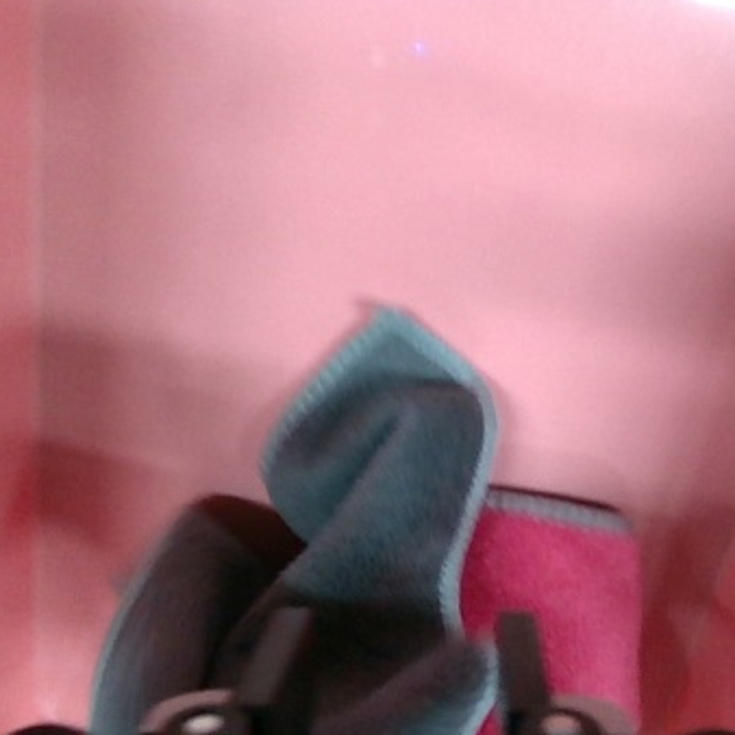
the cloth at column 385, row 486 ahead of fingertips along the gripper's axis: 0.050 metres
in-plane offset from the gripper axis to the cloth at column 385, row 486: left 0.008 metres, up 0.022 metres
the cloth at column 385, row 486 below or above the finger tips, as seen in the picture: above
